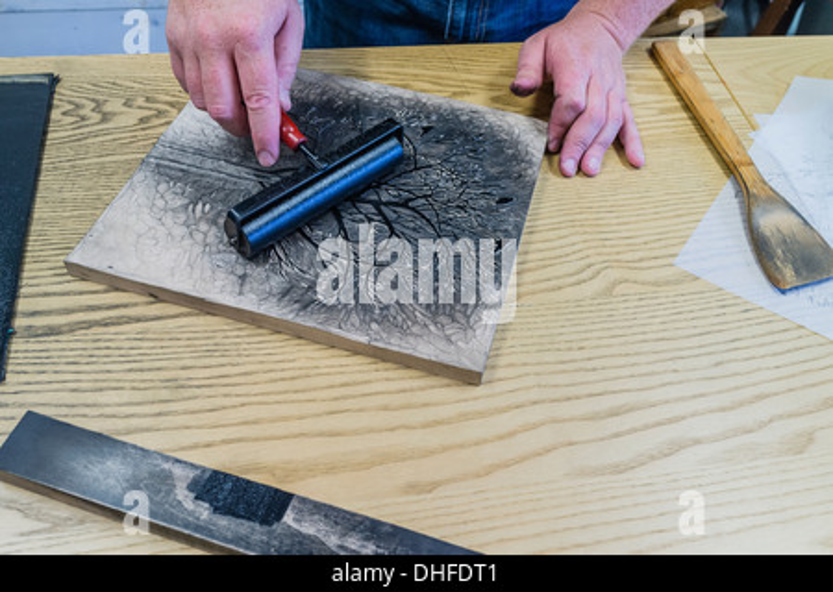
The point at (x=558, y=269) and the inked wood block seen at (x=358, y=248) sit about 17.1 centimeters from each other.
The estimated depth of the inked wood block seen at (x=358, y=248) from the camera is 74.9 centimeters.
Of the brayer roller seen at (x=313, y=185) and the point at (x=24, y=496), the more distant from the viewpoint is the brayer roller seen at (x=313, y=185).
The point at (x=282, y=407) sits 68.6 centimeters from the camera.
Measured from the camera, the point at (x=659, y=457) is 67.8 centimeters away.
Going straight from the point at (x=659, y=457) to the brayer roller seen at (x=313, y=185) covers 34.4 centimeters.
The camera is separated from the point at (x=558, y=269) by 77.7 centimeters.
